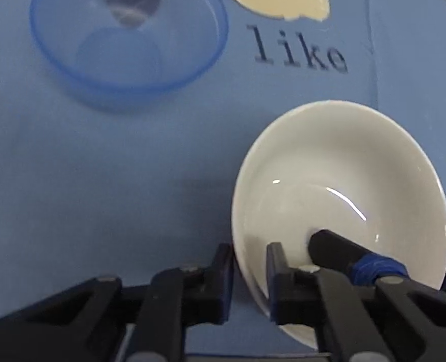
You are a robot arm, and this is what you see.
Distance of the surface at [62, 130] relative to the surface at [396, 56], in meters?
0.288
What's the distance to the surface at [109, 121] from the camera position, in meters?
0.193
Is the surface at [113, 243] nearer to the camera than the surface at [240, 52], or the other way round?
surface at [113, 243]
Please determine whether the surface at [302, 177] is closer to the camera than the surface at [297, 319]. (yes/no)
No
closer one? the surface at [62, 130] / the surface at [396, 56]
surface at [62, 130]
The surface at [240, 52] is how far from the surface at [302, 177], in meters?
0.105
